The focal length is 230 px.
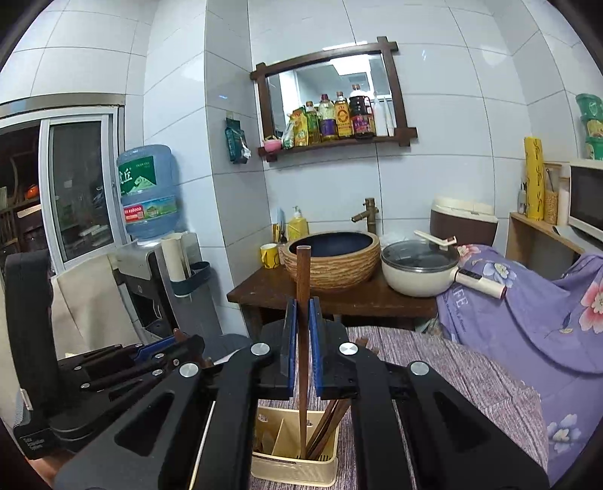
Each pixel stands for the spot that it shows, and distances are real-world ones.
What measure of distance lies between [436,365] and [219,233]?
0.872m

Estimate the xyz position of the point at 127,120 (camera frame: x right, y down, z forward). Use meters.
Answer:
(-0.908, -0.642, 0.827)

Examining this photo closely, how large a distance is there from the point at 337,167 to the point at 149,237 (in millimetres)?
899

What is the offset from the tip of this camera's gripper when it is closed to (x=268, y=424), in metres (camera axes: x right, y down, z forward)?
(-0.044, 0.206, 0.109)

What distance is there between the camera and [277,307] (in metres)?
0.824

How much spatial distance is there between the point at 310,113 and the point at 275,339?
3.490ft

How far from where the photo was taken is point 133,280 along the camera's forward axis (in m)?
0.802

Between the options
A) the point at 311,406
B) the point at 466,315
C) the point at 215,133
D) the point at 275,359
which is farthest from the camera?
the point at 215,133

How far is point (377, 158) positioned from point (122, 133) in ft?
4.202

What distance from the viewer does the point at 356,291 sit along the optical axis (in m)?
0.791

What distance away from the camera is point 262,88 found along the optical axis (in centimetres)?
102.1

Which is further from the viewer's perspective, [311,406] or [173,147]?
[173,147]

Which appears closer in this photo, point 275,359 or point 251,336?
point 275,359

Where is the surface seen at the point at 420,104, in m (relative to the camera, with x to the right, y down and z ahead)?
(0.546, -0.636, 0.818)

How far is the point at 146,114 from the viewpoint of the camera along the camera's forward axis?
2.938ft

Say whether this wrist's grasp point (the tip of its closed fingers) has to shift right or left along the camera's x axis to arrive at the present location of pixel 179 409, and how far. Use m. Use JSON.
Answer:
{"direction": "left", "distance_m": 0.035}

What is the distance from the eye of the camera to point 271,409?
230mm

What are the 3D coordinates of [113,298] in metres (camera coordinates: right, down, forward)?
(-0.885, 0.260, 0.805)

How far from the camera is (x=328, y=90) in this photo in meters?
0.960

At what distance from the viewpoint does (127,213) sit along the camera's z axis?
2.438 ft

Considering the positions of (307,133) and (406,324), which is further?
(307,133)

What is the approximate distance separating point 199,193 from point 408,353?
0.929 meters

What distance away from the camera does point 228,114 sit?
0.898m

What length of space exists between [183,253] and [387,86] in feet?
3.760

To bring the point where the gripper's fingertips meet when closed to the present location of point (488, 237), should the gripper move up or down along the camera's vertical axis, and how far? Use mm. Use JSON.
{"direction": "up", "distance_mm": 58}

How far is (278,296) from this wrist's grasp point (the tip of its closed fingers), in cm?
74.1

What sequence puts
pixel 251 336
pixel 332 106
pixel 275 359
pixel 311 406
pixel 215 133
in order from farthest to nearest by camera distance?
pixel 251 336 > pixel 332 106 > pixel 215 133 > pixel 311 406 > pixel 275 359
